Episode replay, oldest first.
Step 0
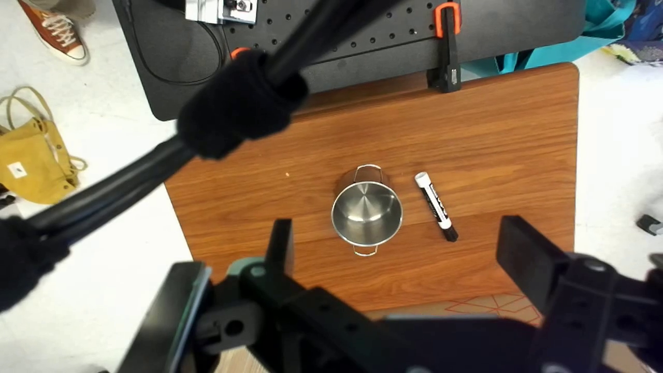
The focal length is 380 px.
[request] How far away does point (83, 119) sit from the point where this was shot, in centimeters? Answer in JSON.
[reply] {"value_cm": 136.3}
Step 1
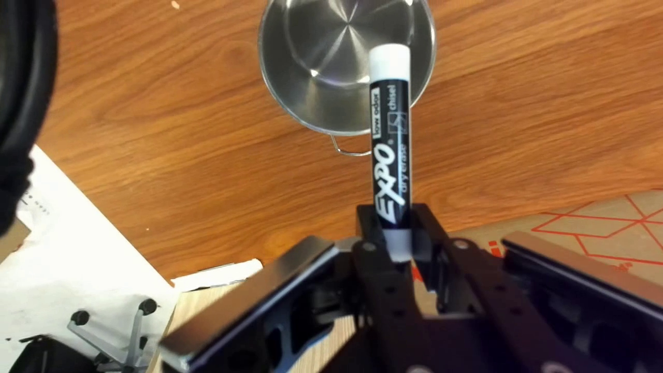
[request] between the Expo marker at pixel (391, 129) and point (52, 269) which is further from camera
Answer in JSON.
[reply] {"value": "point (52, 269)"}
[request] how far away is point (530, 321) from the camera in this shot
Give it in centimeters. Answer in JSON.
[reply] {"value_cm": 8.4}
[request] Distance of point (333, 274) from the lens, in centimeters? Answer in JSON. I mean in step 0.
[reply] {"value_cm": 64.1}
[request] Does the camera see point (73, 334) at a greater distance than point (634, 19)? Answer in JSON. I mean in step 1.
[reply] {"value": true}
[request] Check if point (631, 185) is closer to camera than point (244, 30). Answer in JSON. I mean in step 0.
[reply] {"value": false}
